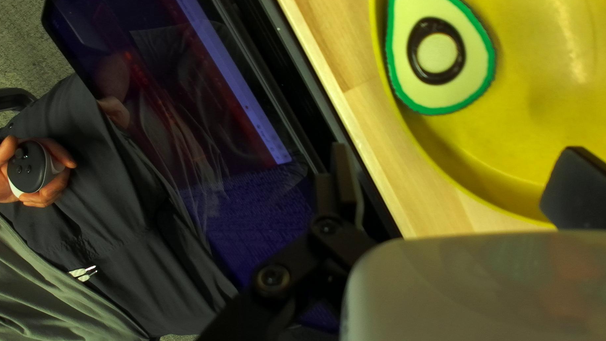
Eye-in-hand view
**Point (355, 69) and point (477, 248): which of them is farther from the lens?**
Looks like point (355, 69).

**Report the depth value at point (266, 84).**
I'd say 187 mm.

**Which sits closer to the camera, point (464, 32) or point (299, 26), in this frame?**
Point (464, 32) is the nearer one.

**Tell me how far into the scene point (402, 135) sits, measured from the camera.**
Point (402, 135) sits about 210 mm away.

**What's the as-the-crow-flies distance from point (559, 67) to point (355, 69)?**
106 mm

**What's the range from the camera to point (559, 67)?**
The camera is 183 mm from point (559, 67).

